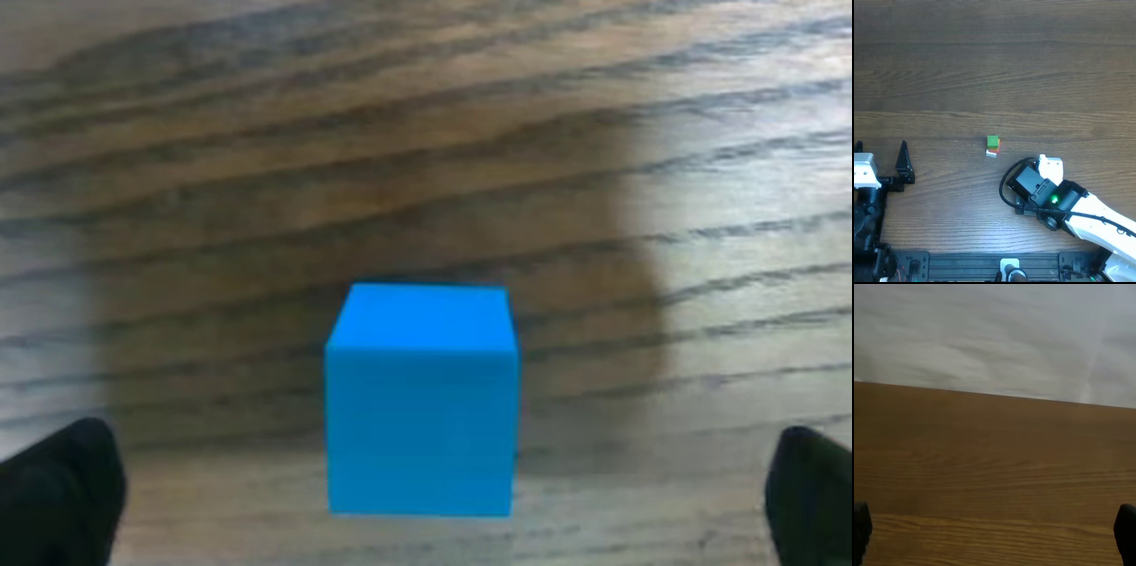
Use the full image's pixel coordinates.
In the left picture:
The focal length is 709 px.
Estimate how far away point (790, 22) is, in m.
0.105
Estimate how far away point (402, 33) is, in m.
0.106
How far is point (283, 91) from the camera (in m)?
0.108
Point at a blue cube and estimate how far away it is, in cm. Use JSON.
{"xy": [419, 399], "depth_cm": 9.4}
